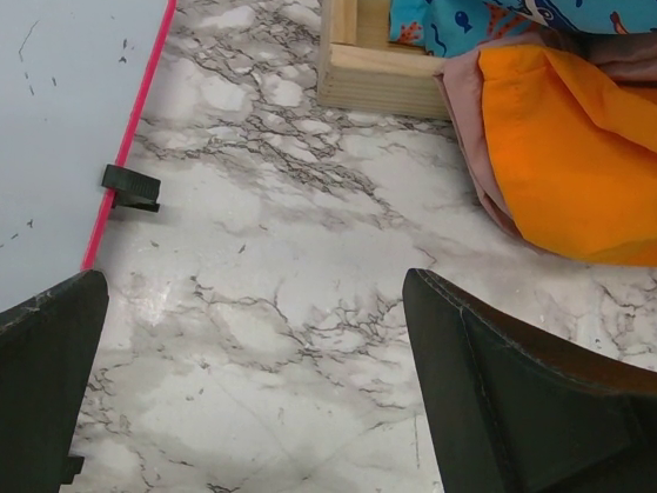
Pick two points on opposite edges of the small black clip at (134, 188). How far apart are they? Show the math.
Physical size ≈ 3.2 cm
Edges: (101, 184), (159, 191)
Size in pixels = √((159 − 101)² + (191 − 184)²) = 58 px
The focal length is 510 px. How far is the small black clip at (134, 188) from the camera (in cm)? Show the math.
Distance = focal length × physical size / size in pixels = 510 × 3.2 / 58 = 28.1 cm
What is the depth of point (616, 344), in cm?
33.3
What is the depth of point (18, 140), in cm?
25.0
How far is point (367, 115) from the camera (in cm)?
36.4
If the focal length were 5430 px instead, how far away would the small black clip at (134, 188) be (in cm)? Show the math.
Distance = focal length × physical size / size in pixels = 5430 × 3.2 / 58 = 299.6 cm
